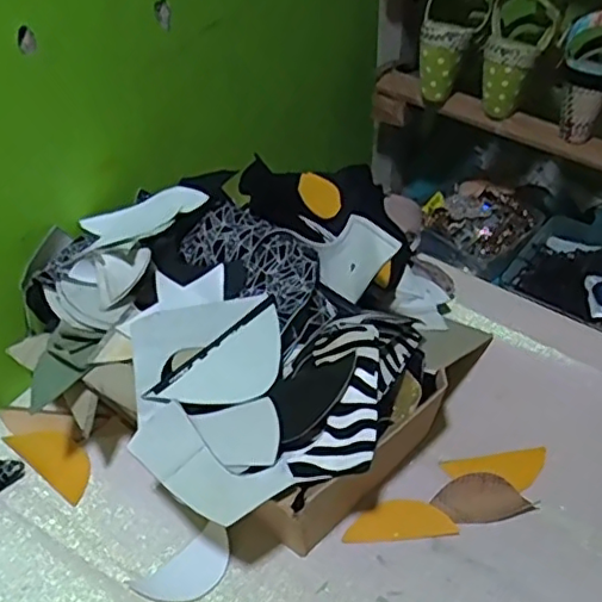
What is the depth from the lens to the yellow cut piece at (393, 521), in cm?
63.7
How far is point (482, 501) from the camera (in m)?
0.639
